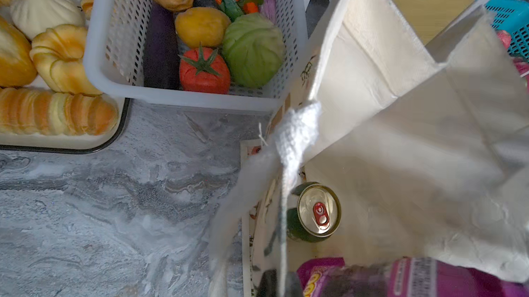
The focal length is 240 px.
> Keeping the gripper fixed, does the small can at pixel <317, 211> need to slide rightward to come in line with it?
Nope
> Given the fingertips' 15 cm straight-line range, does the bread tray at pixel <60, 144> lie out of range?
Yep
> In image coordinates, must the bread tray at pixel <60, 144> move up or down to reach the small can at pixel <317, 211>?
Down
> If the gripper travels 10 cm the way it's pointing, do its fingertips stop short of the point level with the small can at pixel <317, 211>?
Yep
